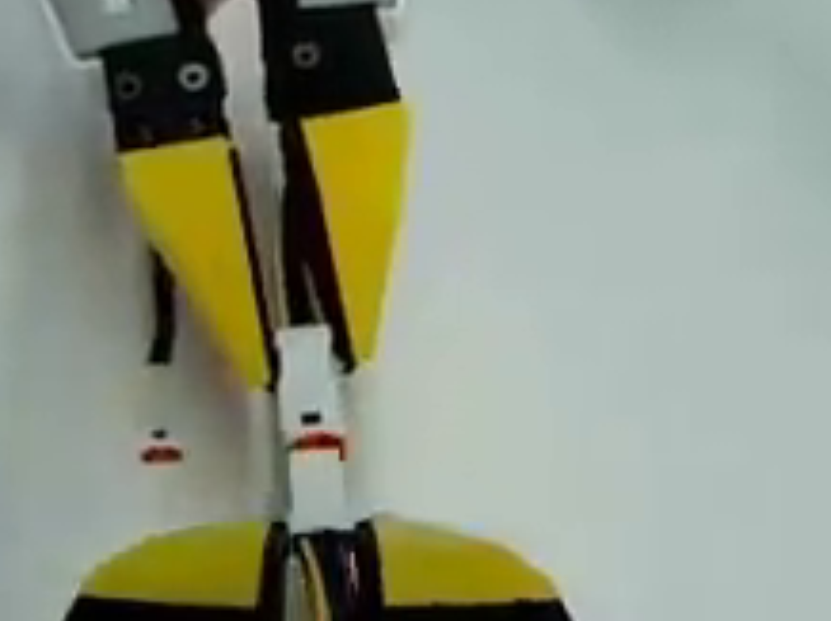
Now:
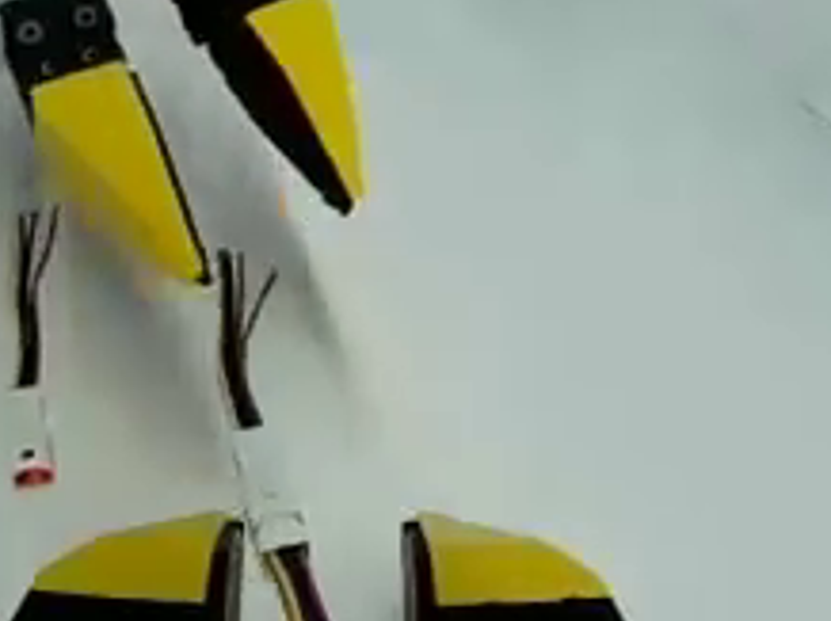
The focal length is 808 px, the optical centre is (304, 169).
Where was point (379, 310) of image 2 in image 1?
[470, 329]
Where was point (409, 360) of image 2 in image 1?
[494, 382]
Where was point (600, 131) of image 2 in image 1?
[700, 174]
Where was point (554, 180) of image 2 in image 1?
[651, 219]
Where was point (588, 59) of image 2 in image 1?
[696, 97]
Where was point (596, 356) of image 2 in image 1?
[671, 401]
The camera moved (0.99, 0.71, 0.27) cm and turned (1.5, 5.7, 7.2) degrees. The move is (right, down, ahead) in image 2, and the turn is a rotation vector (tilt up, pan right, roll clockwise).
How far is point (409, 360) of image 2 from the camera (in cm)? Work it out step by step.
Match in image 1: (494, 382)
Lens distortion: too large to triangulate
Depth by eye ≈ 21.2 cm
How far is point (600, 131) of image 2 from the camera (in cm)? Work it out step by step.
Match in image 1: (700, 174)
Lens distortion: too large to triangulate
Depth by eye ≈ 30.9 cm
